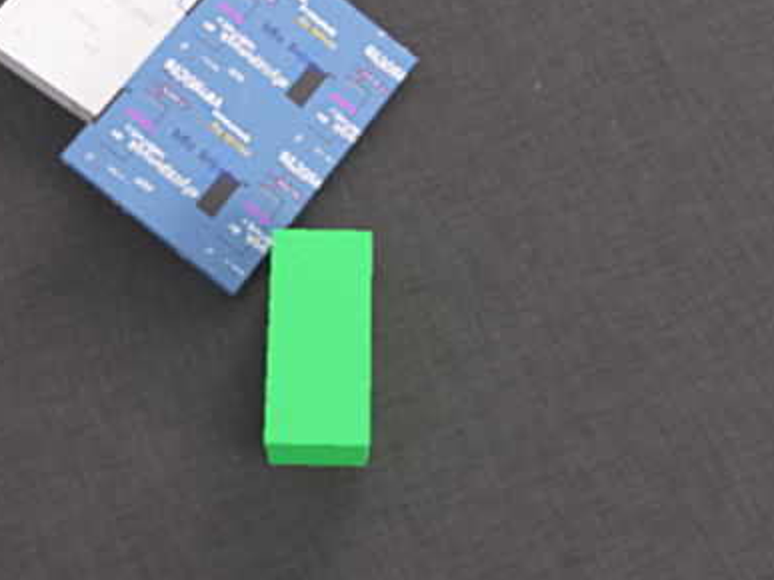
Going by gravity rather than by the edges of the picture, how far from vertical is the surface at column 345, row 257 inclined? 90 deg
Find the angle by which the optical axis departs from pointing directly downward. 17 deg
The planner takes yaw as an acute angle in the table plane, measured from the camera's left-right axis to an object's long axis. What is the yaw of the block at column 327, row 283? 90 deg
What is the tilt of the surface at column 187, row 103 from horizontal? 16 deg
